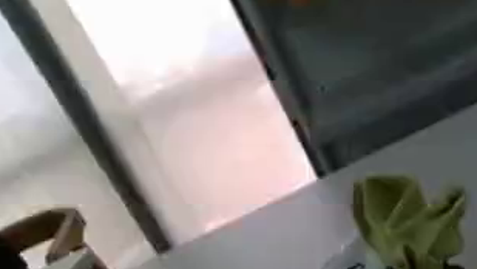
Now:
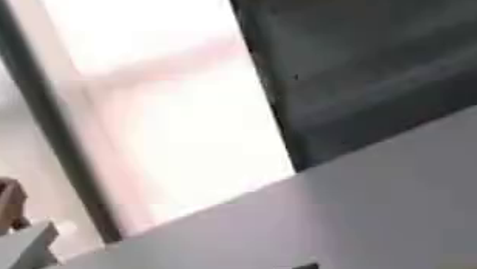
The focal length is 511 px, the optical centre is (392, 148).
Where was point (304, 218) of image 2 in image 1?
[299, 234]
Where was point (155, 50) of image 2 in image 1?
[190, 73]
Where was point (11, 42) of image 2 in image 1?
[61, 79]
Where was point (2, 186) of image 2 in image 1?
[63, 215]
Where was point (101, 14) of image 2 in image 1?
[137, 45]
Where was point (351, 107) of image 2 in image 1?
[372, 113]
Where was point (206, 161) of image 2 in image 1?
[247, 176]
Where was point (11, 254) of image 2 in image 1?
out of view
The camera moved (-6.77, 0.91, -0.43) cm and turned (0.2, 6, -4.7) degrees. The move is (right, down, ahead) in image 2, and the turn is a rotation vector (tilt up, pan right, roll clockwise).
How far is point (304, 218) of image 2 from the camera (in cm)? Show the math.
Same point in image 1: (299, 234)
Lens distortion: small
Corrected for the turn = (299, 234) rotated by (-0.2, -6, 4.7) degrees = (235, 228)
Disparity in x = 235 - 304 = -69 px
Pixels from centre = 235 - 392 = -157 px
Depth = (focal length × move right - pixels from centre × move ahead) / disparity = (511 × (-6.77) - (-157) × (-0.43)) / (-69) = (-3459.47 - 67.51) / (-69) = -3526.98 / (-69) = 51.1 cm
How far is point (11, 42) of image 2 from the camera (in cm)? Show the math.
Same point in image 1: (61, 79)
Lens distortion: small
Corrected for the turn = (61, 79) rotated by (-0.2, -6, 4.7) degrees = (-13, 44)
Disparity in x = -13 - 11 = -24 px
Pixels from centre = -13 - 392 = -405 px
Depth = (focal length × move right - pixels from centre × move ahead) / disparity = (511 × (-6.77) - (-405) × (-0.43)) / (-24) = (-3459.47 - 174.15) / (-24) = -3633.62 / (-24) = 151.4 cm
